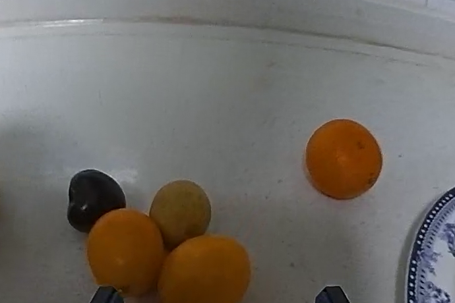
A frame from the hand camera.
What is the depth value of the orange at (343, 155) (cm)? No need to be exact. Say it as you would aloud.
Nineteen centimetres
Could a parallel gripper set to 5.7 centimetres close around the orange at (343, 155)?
Yes
